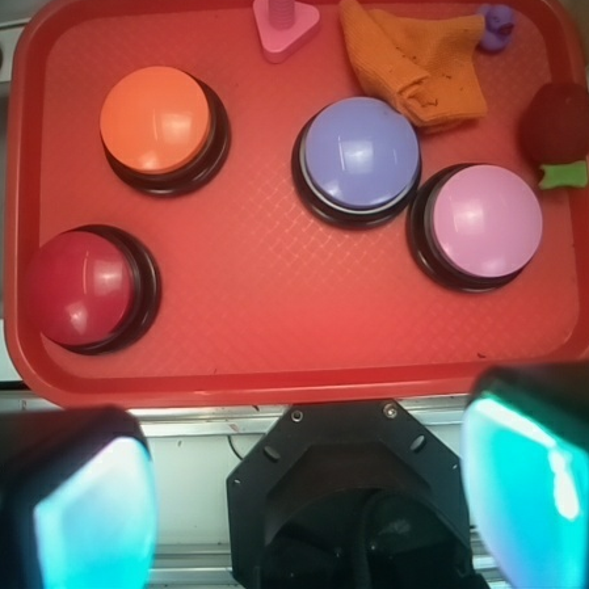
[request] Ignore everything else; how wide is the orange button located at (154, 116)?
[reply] Approx. 7.3 centimetres
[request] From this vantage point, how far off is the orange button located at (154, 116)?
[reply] Approx. 27.3 centimetres
